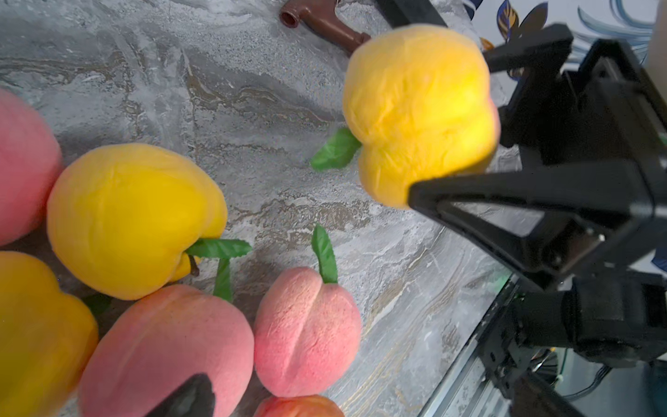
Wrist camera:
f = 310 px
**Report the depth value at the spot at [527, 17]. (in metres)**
Roughly 0.510 m from the viewpoint.

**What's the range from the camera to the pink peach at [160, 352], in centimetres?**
Looks like 15.6 cm.

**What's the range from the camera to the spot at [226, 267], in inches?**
Maybe 7.9 in.

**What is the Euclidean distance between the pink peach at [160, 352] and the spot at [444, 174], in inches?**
Roughly 6.0 in in a straight line.

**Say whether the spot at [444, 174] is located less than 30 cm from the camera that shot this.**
Yes

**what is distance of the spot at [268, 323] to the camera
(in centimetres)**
Looks like 19.4 cm.

